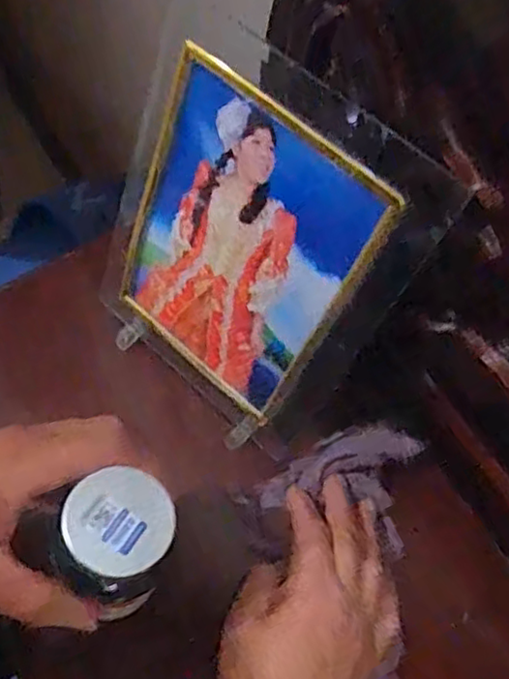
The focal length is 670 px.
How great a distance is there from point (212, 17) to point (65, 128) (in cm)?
21.4

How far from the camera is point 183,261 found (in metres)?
0.421

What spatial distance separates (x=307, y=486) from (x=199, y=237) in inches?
6.79

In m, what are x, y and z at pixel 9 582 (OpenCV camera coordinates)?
(-0.106, 0.105, 0.279)

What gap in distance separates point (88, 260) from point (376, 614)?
0.303 metres

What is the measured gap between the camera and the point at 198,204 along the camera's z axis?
389 millimetres

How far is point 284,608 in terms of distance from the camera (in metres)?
0.348

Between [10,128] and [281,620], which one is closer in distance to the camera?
[281,620]

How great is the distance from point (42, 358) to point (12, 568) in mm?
232

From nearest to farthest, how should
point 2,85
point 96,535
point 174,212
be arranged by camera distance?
point 96,535
point 174,212
point 2,85

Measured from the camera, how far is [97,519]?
27.1cm

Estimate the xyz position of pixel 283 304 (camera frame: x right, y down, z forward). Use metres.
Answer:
(0.016, -0.020, 0.392)

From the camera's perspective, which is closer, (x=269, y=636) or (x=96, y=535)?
(x=96, y=535)

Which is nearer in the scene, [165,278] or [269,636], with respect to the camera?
[269,636]

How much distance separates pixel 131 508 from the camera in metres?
0.276

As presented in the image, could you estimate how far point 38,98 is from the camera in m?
0.602

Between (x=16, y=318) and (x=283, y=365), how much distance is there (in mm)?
208

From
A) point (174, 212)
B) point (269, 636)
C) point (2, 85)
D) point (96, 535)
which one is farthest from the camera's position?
point (2, 85)

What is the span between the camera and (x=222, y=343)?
42.6cm

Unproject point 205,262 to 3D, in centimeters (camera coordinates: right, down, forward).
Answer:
(-3.0, -4.7, 40.9)

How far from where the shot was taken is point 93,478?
28.0 centimetres

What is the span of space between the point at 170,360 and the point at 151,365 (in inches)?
0.74

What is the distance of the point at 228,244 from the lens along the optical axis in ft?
1.291
